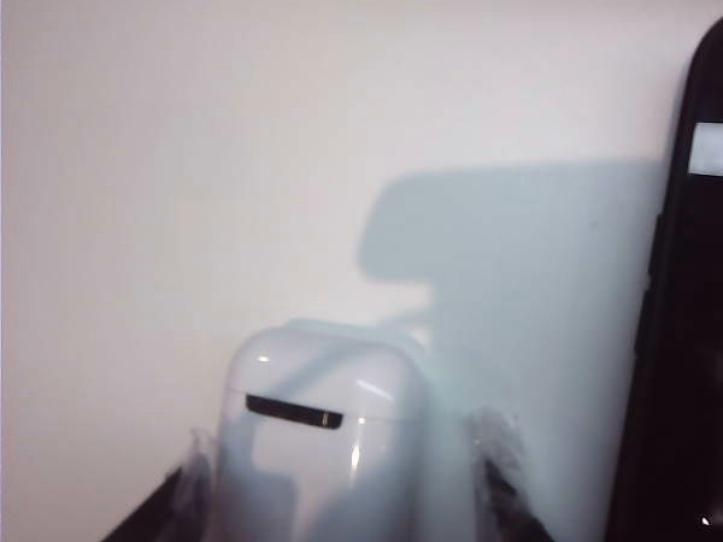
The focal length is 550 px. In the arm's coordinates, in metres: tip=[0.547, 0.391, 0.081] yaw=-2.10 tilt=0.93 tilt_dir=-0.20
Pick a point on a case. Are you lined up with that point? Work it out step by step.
Case: pixel (319, 434)
Going straight down, the gripper lands at: (352, 463)
Gap right in the picture: about -0.007 m
Gap up in the picture: about 0.005 m
Picture right, in the arm's axes = (cos(yaw), sin(yaw)) = (cos(-2.10), sin(-2.10)) = (-0.505, -0.863)
Picture up, in the arm's axes = (-sin(yaw), cos(yaw)) = (0.863, -0.505)
Move = gap right * picture right + gap up * picture up = -0.007 * (-0.505, -0.863) + 0.005 * (0.863, -0.505) = (0.008, 0.004) m
Goal = tip + move = (0.547, 0.391) + (0.008, 0.004) = (0.555, 0.395) m
Distance to move = sqrt(0.008^2 + 0.004^2) = 0.009 m
Lined up (within 0.02 m)? 0.009 < 0.02, so yes
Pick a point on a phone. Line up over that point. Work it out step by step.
Phone: pixel (711, 327)
Going straight down, the gripper lands at: (352, 463)
Gap right in the picture: about 0.061 m
Gap up in the picture: about 0.024 m
Picture right, in the arm's axes = (cos(yaw), sin(yaw)) = (cos(-2.10), sin(-2.10)) = (-0.505, -0.863)
Picture up, in the arm's axes = (-sin(yaw), cos(yaw)) = (0.863, -0.505)
Move = gap right * picture right + gap up * picture up = 0.061 * (-0.505, -0.863) + 0.024 * (0.863, -0.505) = (-0.010, -0.065) m
Goal = tip + move = (0.547, 0.391) + (-0.010, -0.065) = (0.537, 0.326) m
Distance to move = sqrt((-0.010)^2 + (-0.065)^2) = 0.066 m
Lined up to begin with (within 0.02 m)? 0.066 >= 0.02, so no
